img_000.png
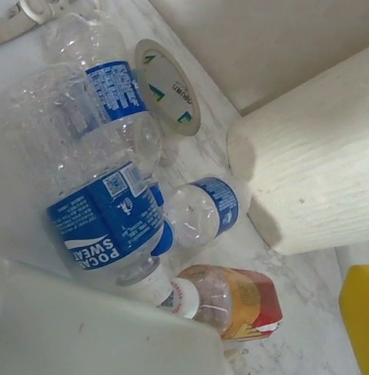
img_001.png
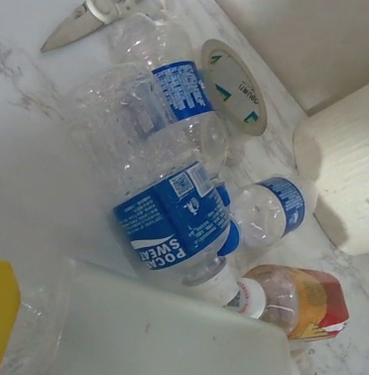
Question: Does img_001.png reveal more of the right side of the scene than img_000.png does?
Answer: No.

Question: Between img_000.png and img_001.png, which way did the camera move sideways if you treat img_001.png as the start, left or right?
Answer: Right.

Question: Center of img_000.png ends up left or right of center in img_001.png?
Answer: Right.

